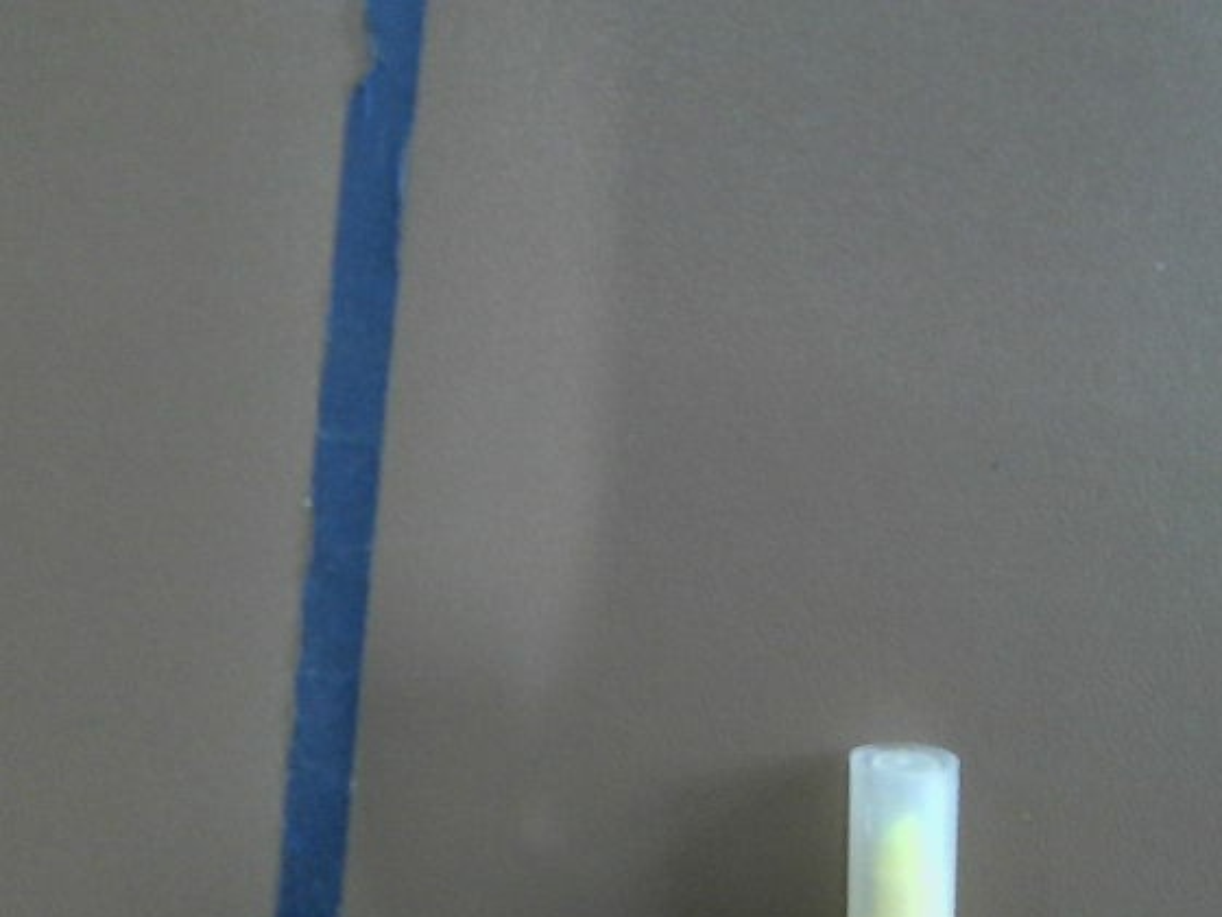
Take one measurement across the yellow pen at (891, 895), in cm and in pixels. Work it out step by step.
True size: about 1.6 cm
Opposite edges: (848, 895), (955, 897)
Apparent size = sqrt((955 - 848)^2 + (897 - 895)^2) = 107 px
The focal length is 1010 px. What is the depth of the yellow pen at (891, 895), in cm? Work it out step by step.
Depth = focal length * true size / apparent size = 1010 * 1.6 / 107 = 15.1 cm
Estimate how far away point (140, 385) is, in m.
0.151
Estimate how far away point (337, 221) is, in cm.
15.0
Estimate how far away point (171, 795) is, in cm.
15.5
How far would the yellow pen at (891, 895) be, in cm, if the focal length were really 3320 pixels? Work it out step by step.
Depth = focal length * true size / apparent size = 3320 * 1.6 / 107 = 49.6 cm
